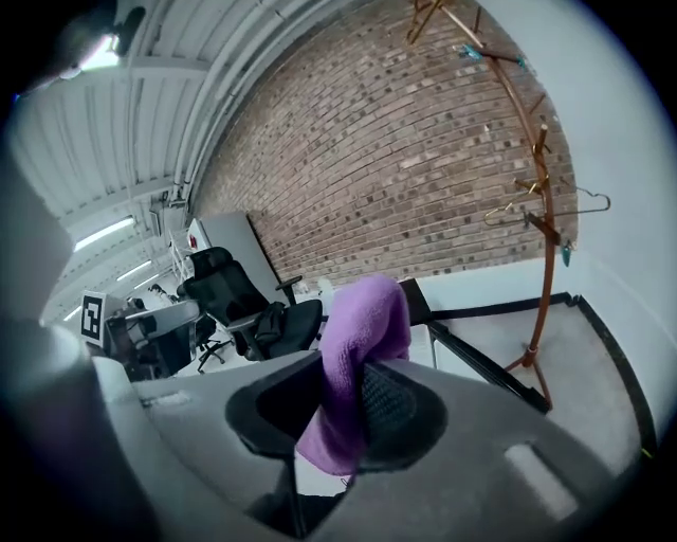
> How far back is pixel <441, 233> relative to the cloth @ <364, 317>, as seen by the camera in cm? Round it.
76 centimetres
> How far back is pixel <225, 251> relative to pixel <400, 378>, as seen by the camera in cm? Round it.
96 centimetres
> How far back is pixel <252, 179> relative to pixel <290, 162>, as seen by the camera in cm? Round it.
25 centimetres
